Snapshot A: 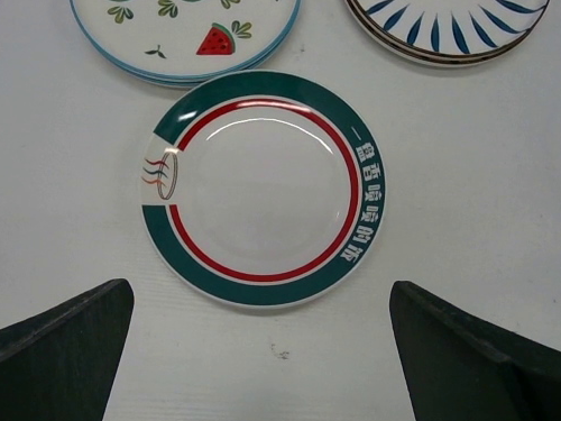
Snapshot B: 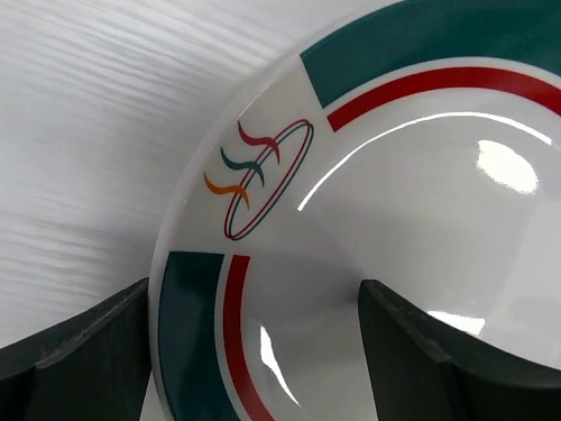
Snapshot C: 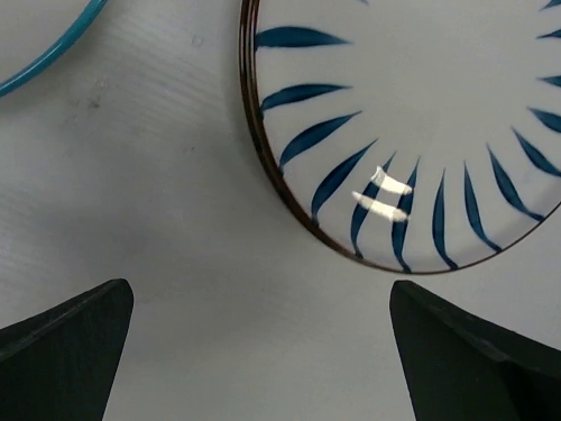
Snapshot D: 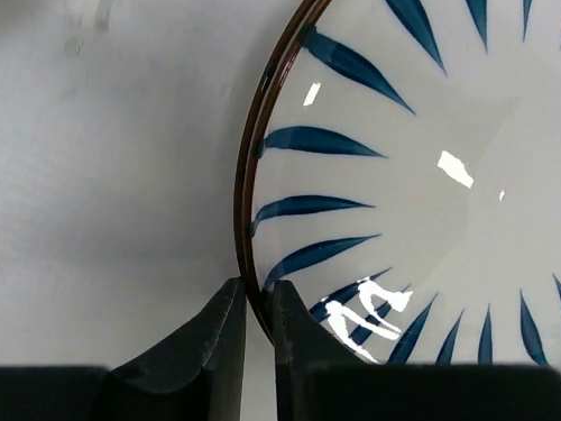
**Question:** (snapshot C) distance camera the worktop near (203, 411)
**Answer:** 21.6 centimeters from the camera.

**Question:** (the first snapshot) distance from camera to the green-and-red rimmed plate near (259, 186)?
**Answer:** Its depth is about 37.5 centimeters.

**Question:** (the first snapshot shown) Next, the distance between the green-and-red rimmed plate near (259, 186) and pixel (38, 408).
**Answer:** Just about 29.4 centimeters.

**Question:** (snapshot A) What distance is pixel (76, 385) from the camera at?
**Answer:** Roughly 10.6 centimeters from the viewpoint.

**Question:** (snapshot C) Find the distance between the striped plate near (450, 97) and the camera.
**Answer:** Roughly 21.2 centimeters from the viewpoint.

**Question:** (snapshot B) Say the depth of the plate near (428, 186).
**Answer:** It's about 14.2 centimeters away.

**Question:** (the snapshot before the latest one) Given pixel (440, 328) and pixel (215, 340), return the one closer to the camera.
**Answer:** The closer one is pixel (440, 328).

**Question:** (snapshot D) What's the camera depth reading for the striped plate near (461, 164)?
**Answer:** Approximately 15.9 centimeters.

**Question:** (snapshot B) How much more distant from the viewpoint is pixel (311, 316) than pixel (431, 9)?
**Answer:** About 2.6 centimeters.

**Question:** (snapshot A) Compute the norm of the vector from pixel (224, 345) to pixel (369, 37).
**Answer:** Around 30.6 centimeters.

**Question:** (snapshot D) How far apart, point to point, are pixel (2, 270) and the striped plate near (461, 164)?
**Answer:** Best guess: 15.9 centimeters.

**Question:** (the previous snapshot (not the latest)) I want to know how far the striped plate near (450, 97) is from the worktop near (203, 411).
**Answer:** ~19.7 centimeters

